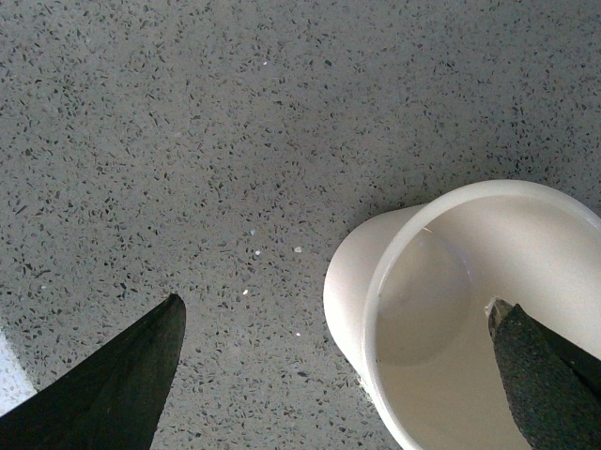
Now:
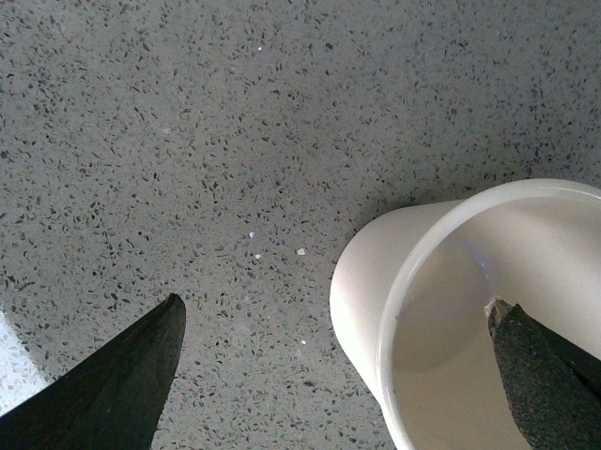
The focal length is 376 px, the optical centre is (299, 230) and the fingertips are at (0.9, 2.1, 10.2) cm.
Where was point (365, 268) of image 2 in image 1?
[355, 265]
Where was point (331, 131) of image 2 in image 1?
[329, 140]
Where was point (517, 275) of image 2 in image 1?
[498, 271]
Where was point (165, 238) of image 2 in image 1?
[173, 233]
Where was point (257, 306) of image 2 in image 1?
[256, 298]
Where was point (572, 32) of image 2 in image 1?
[549, 57]
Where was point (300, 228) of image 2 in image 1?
[297, 227]
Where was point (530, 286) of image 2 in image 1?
[509, 281]
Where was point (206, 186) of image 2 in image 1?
[212, 186]
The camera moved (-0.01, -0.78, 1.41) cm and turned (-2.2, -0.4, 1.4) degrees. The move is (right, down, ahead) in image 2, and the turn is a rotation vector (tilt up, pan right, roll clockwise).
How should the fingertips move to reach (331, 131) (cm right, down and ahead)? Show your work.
Match in image 1: (329, 140)
Lens distortion: small
Corrected for the turn = (329, 140) rotated by (2.2, 0.4, -1.4) degrees = (330, 124)
Disparity in y = 124 - 131 = -7 px, too small to triangulate
Depth by eye ≈ 17.9 cm
Right of the camera = (x - centre x) · depth / focal length = (331 - 299) · 17.9 / 376 = 1.5 cm
Down from the camera = (y - centre y) · depth / focal length = (131 - 230) · 17.9 / 376 = -4.7 cm
Offset = (right, down, depth) - fingertips = (1.5, -4.7, 17.9) - (0.9, 2.1, 10.2) = (0.6, -6.8, 7.7) cm
Between the fingers? no
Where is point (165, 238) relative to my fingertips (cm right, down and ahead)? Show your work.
Match in image 1: (173, 233)
Lens distortion: small
Corrected for the turn = (173, 233) rotated by (2.2, 0.4, -1.4) degrees = (176, 222)
Disparity in y = 222 - 238 = -16 px
Pixels from centre = 222 - 230 = -8 px
Depth = (focal length · move down - pixels from centre · move ahead) / disparity = (376 · (-0.78) - (-8) · 1.41) / (-16) = (-293.28 - (-11.28)) / (-16) = -282 / (-16) = 17.6 cm
Right of the camera = (x - centre x) · depth / focal length = (165 - 299) · 17.6 / 376 = -6.3 cm
Down from the camera = (y - centre y) · depth / focal length = (238 - 230) · 17.6 / 376 = 0.4 cm
Offset = (right, down, depth) - fingertips = (-6.3, 0.4, 17.6) - (0.9, 2.1, 10.2) = (-7.2, -1.7, 7.4) cm
Between the fingers? no
